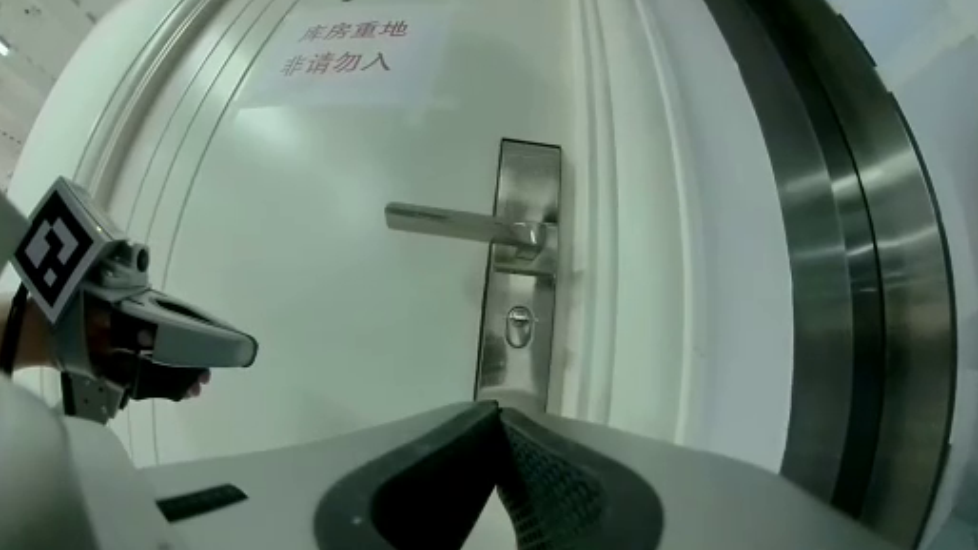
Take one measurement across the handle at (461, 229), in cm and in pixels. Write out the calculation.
True size ≈ 12.9 cm
Edge pixels: (385, 216), (543, 243)
Size in the image = √((543 − 385)² + (243 − 216)²) = 160 px
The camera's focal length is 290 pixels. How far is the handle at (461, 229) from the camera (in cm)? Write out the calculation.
Depth = focal length × true size / size in the image = 290 × 12.9 / 160 = 23.4 cm
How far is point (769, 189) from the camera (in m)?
0.29
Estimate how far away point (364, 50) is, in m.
0.33
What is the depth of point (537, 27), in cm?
35.9
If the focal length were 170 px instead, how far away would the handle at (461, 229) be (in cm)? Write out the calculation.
Depth = focal length × true size / size in the image = 170 × 12.9 / 160 = 13.7 cm
